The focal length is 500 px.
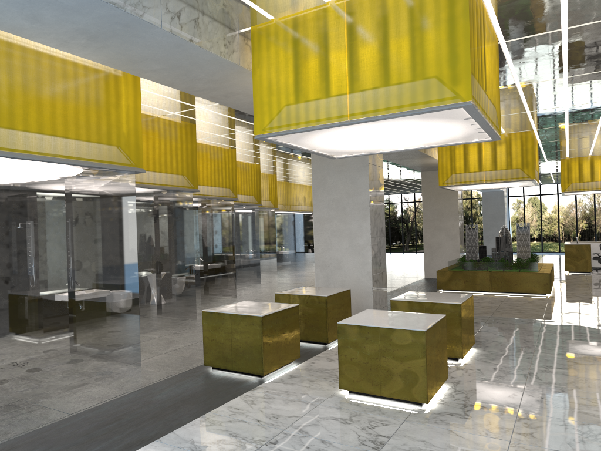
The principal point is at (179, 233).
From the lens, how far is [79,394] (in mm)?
8330

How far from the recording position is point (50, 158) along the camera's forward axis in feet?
26.8

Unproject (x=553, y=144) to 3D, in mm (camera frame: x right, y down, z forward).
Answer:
(15685, -3716, 20935)

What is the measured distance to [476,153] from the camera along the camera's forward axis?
18.8 m

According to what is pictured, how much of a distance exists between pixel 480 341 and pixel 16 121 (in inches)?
424

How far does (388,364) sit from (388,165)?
72.1 ft

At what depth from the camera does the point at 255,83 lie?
317 inches

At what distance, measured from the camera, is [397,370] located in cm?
739

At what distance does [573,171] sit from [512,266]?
36.6 ft

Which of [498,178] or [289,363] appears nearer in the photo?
[289,363]

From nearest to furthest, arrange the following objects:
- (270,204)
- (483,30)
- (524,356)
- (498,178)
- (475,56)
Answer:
(475,56) → (483,30) → (524,356) → (498,178) → (270,204)

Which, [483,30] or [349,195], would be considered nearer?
[483,30]

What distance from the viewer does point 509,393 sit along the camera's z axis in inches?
307

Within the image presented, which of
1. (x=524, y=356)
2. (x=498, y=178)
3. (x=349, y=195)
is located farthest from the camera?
(x=498, y=178)

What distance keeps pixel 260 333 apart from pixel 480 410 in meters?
3.38

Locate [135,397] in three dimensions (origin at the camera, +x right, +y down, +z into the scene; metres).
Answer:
(-0.71, 2.66, 8.11)

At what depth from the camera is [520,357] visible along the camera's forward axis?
986 cm

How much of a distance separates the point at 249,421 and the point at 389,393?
2223 mm

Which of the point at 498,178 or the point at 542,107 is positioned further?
the point at 498,178

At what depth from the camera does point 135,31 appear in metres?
6.73

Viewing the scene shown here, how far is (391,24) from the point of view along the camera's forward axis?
6.77 metres

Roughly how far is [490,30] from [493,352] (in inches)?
248

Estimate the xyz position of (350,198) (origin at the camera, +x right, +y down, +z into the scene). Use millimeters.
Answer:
(4743, -947, 13811)
